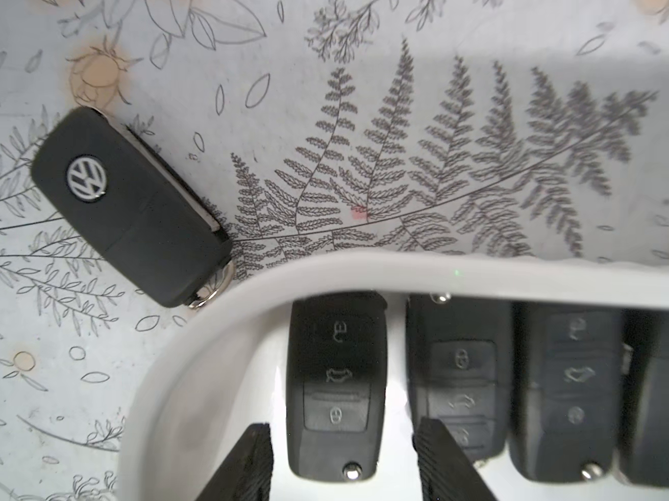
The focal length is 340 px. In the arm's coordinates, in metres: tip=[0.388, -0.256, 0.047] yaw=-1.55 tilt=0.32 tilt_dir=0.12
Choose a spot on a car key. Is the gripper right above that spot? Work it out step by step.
Car key: pixel (336, 389)
Going straight down, the gripper lands at: (341, 398)
Offset right in the picture ≈ -0.002 m
Offset up in the picture ≈ 0.003 m
Picture right, in the arm's axes = (cos(yaw), sin(yaw)) = (cos(-1.55), sin(-1.55)) = (0.021, -1.000)
Picture up, in the arm's axes = (-sin(yaw), cos(yaw)) = (1.000, 0.021)
Move = offset right · picture right + offset up · picture up = -0.002 · (0.021, -1.000) + 0.003 · (1.000, 0.021) = (0.003, 0.002) m
New position = tip + move = (0.388, -0.256) + (0.003, 0.002) = (0.391, -0.254) m
Distance to move = √(0.003² + 0.002²) = 0.004 m
Lined up (within 0.02 m)? 0.004 < 0.02, so yes
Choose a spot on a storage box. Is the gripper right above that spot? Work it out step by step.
Storage box: pixel (184, 356)
Going straight down, the gripper lands at: (341, 398)
Offset right in the picture ≈ -0.027 m
Offset up in the picture ≈ 0.036 m
Picture right, in the arm's axes = (cos(yaw), sin(yaw)) = (cos(-1.55), sin(-1.55)) = (0.021, -1.000)
Picture up, in the arm's axes = (-sin(yaw), cos(yaw)) = (1.000, 0.021)
Move = offset right · picture right + offset up · picture up = -0.027 · (0.021, -1.000) + 0.036 · (1.000, 0.021) = (0.035, 0.028) m
New position = tip + move = (0.388, -0.256) + (0.035, 0.028) = (0.423, -0.228) m
Distance to move = √(0.035² + 0.028²) = 0.045 m
Lined up (within 0.02 m)? 0.045 ≥ 0.02, so no
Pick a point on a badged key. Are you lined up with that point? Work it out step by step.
Badged key: pixel (131, 207)
Going straight down, the gripper lands at: (341, 398)
Offset right in the picture ≈ -0.066 m
Offset up in the picture ≈ 0.058 m
Picture right, in the arm's axes = (cos(yaw), sin(yaw)) = (cos(-1.55), sin(-1.55)) = (0.021, -1.000)
Picture up, in the arm's axes = (-sin(yaw), cos(yaw)) = (1.000, 0.021)
Move = offset right · picture right + offset up · picture up = -0.066 · (0.021, -1.000) + 0.058 · (1.000, 0.021) = (0.057, 0.067) m
New position = tip + move = (0.388, -0.256) + (0.057, 0.067) = (0.445, -0.189) m
Distance to move = √(0.057² + 0.067²) = 0.088 m
Lined up (within 0.02 m)? 0.088 ≥ 0.02, so no
